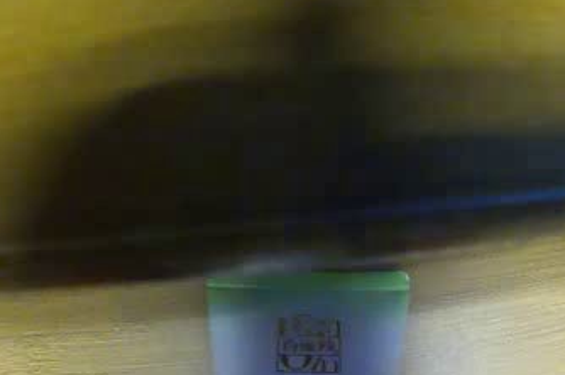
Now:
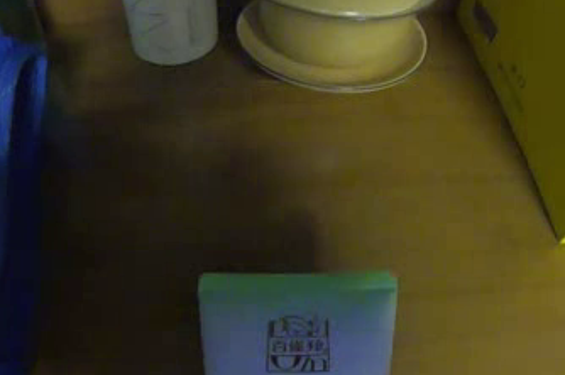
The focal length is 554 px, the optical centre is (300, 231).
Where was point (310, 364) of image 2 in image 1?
moved
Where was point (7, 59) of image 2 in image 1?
moved
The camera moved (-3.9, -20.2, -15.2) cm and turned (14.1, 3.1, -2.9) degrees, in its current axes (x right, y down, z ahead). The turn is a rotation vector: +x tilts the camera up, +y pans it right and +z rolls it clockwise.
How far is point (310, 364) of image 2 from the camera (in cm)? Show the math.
In image 1: it moved, so can't triangulate
Depth by eye: about 11.7 cm
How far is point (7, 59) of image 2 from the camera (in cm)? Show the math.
In image 1: it moved, so can't triangulate
Depth by eye: about 15.8 cm
